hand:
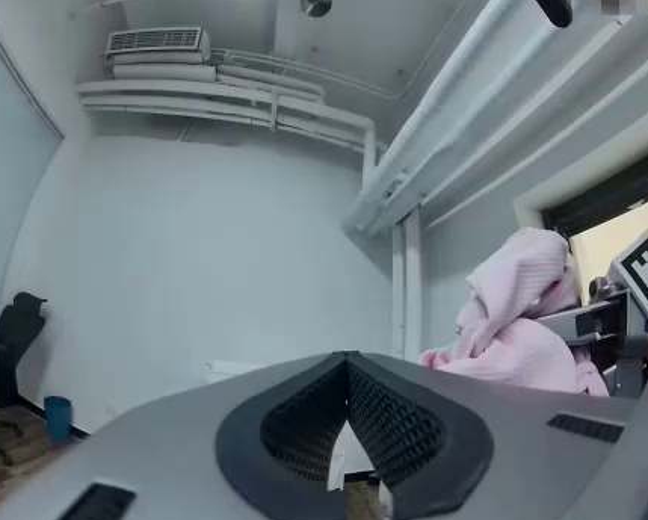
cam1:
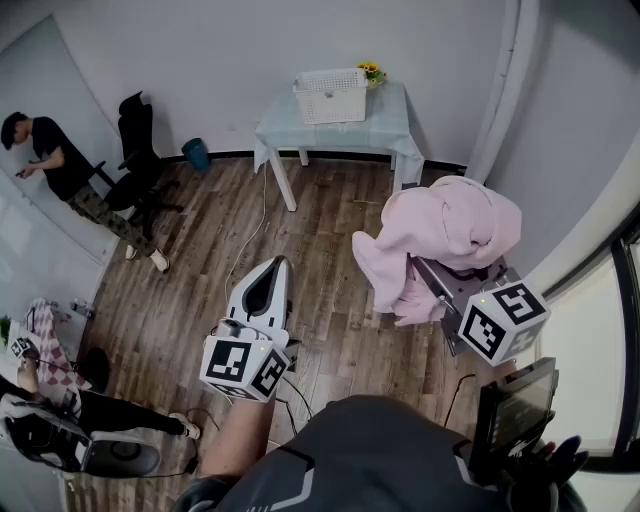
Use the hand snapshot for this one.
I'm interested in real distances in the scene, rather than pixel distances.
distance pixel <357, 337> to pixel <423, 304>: 0.55 m
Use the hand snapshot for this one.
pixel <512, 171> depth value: 0.90 m
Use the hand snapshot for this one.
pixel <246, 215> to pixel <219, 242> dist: 0.30 m
